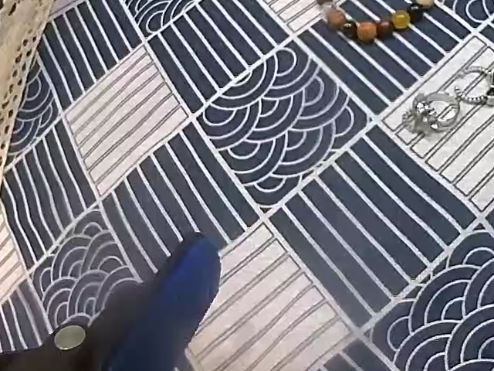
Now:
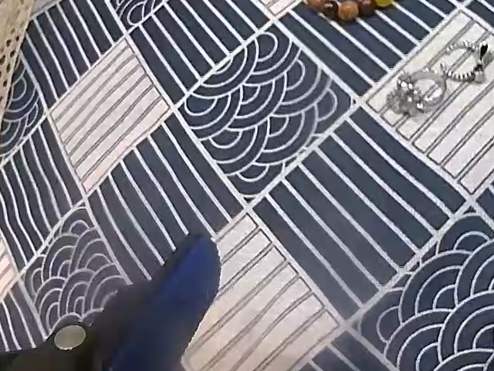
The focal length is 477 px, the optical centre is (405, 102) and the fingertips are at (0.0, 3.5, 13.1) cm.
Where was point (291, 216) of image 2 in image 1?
[306, 227]
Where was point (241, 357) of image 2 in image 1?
[253, 362]
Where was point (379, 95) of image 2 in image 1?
[395, 114]
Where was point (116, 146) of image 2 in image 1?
[132, 151]
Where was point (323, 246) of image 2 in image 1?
[337, 257]
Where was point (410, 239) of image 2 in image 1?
[421, 253]
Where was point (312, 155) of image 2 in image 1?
[329, 169]
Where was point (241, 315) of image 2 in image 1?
[254, 321]
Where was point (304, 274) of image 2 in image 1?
[318, 283]
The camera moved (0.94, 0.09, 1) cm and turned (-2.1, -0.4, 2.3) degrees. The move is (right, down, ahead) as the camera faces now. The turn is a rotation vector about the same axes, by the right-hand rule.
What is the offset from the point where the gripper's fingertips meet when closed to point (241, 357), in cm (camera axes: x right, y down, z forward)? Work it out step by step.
Same point in image 1: (253, 362)
Lens distortion: too large to triangulate
Depth: about 18.1 cm
Right of the camera: about -7.3 cm
Down from the camera: about 11.3 cm
From the fingertips = (right, down, depth) - fingertips = (-7.3, 11.3, 18.1) - (0.0, 3.5, 13.1) = (-7.3, 7.8, 5.0) cm
Between the fingers? no
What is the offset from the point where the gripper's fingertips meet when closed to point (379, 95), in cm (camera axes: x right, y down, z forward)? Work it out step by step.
Same point in image 1: (395, 114)
Lens distortion: small
Corrected for the turn = (395, 114) rotated by (2.1, 0.4, -2.3) degrees = (398, 97)
Shift in x = 398 - 379 = 19 px
Pixels from centre = 398 - 405 = -7 px
Depth = (focal length * move right - pixels from centre * move ahead) / shift = (477 * 0.94 - (-7) * 1) / 19 = (448.38 - (-7)) / 19 = 455.38 / 19 = 24.0 cm
Right of the camera = (x - centre x) * depth / focal length = (379 - 405) * 24.0 / 477 = -1.3 cm
Down from the camera = (y - centre y) * depth / focal length = (95 - 102) * 24.0 / 477 = -0.4 cm
From the fingertips = (right, down, depth) - fingertips = (-1.3, -0.4, 24.0) - (0.0, 3.5, 13.1) = (-1.3, -3.9, 10.9) cm
Between the fingers? no
